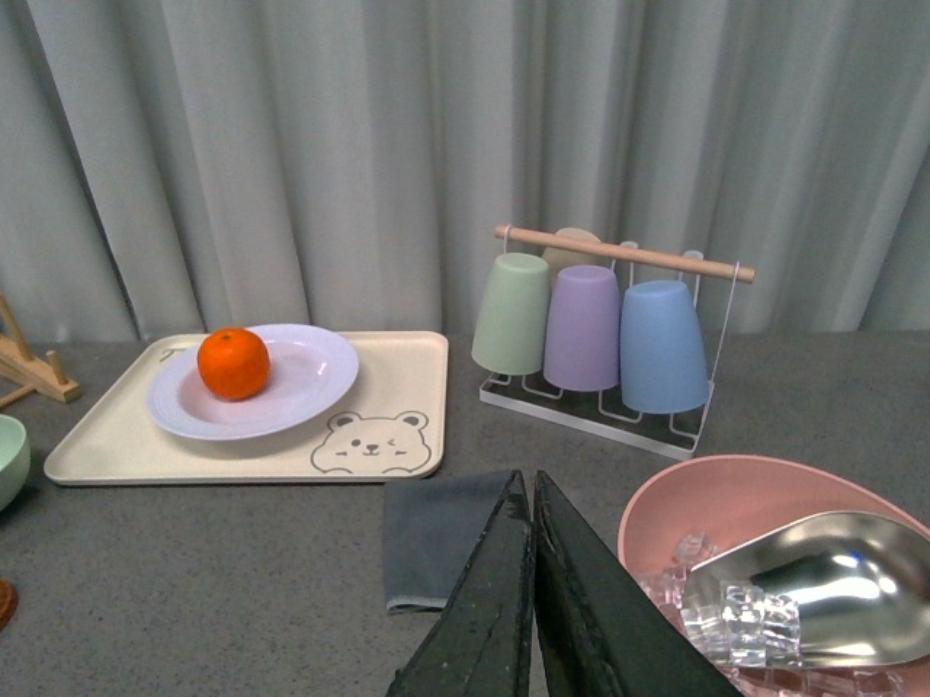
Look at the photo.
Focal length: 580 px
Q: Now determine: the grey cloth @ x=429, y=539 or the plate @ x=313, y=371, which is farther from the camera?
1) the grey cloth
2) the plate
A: 2) the plate
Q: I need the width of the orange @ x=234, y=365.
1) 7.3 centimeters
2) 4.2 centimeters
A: 1) 7.3 centimeters
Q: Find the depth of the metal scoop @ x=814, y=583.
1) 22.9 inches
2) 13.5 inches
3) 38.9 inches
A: 2) 13.5 inches
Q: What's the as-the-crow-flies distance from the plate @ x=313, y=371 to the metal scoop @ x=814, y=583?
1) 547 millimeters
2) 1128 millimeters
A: 1) 547 millimeters
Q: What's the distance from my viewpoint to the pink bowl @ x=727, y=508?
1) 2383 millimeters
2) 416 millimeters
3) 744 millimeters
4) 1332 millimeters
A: 2) 416 millimeters
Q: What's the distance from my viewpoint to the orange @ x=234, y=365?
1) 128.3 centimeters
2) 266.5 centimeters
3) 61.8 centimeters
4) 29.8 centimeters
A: 3) 61.8 centimeters
